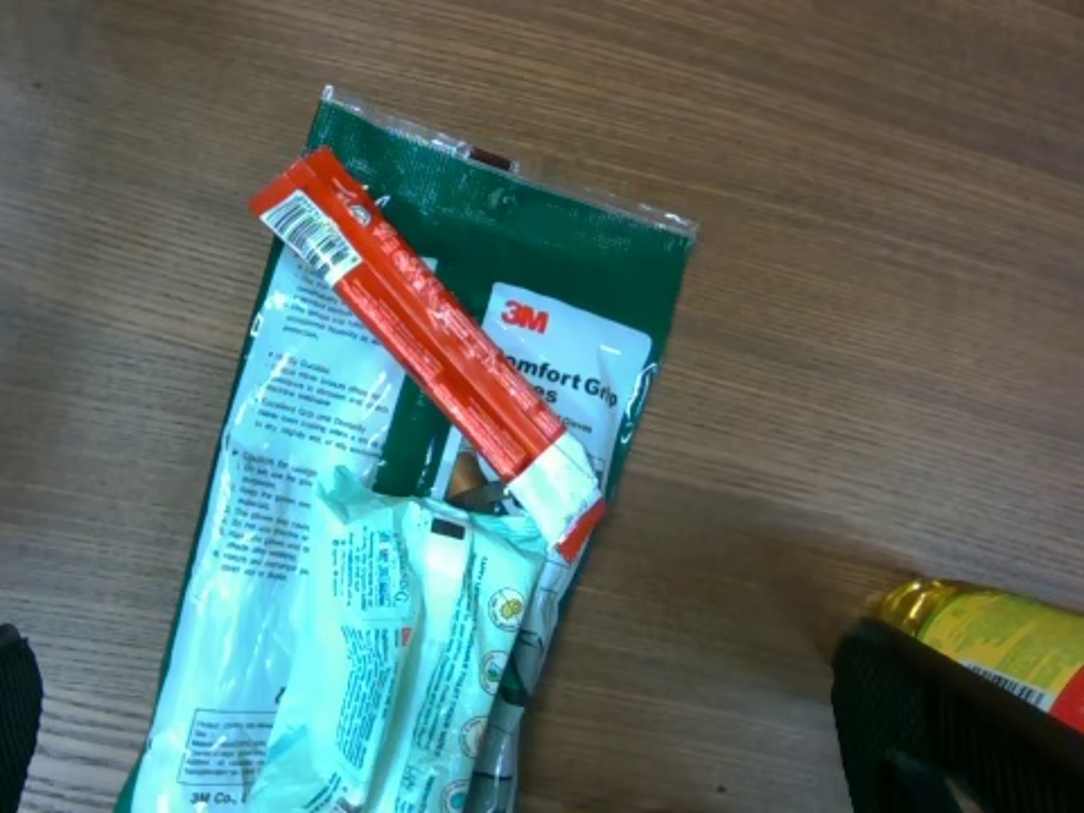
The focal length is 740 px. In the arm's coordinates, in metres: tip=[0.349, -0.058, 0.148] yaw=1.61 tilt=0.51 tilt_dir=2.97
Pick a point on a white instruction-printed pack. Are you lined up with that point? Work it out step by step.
White instruction-printed pack: pixel (344, 606)
Where the gripper would land: (402, 538)
Error right in the picture: about -0.017 m
Error up in the picture: about -0.019 m
Picture right, in the arm's axes = (cos(yaw), sin(yaw)) = (cos(1.61), sin(1.61)) = (-0.039, 0.999)
Picture up, in the arm's axes = (-sin(yaw), cos(yaw)) = (-0.999, -0.039)
Move = error right * picture right + error up * picture up = -0.017 * (-0.039, 0.999) + (-0.019) * (-0.999, -0.039) = (0.020, -0.016) m
New position = tip + move = (0.349, -0.058) + (0.020, -0.016) = (0.369, -0.074) m
Length of the move = sqrt(0.020^2 + (-0.016)^2) = 0.026 m
Lined up (within 0.02 m)? 0.026 >= 0.02, so no
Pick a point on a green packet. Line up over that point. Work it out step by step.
Green packet: pixel (558, 263)
Where the gripper would land: (402, 538)
Error right in the picture: about 0.055 m
Error up in the picture: about 0.091 m
Picture right, in the arm's axes = (cos(yaw), sin(yaw)) = (cos(1.61), sin(1.61)) = (-0.039, 0.999)
Picture up, in the arm's axes = (-sin(yaw), cos(yaw)) = (-0.999, -0.039)
Move = error right * picture right + error up * picture up = 0.055 * (-0.039, 0.999) + 0.091 * (-0.999, -0.039) = (-0.093, 0.051) m
New position = tip + move = (0.349, -0.058) + (-0.093, 0.051) = (0.256, -0.007) m
Length of the move = sqrt((-0.093)^2 + 0.051^2) = 0.106 m
Lined up already (within 0.02 m)? 0.106 >= 0.02, so no
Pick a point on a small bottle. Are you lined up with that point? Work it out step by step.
Small bottle: pixel (1071, 665)
Where the gripper would land: (402, 538)
Error right in the picture: about 0.195 m
Error up in the picture: about -0.037 m
Picture right, in the arm's axes = (cos(yaw), sin(yaw)) = (cos(1.61), sin(1.61)) = (-0.039, 0.999)
Picture up, in the arm's axes = (-sin(yaw), cos(yaw)) = (-0.999, -0.039)
Move = error right * picture right + error up * picture up = 0.195 * (-0.039, 0.999) + (-0.037) * (-0.999, -0.039) = (0.029, 0.196) m
New position = tip + move = (0.349, -0.058) + (0.029, 0.196) = (0.378, 0.138) m
Length of the move = sqrt(0.029^2 + 0.196^2) = 0.198 m
Lined up (within 0.02 m)? 0.198 >= 0.02, so no
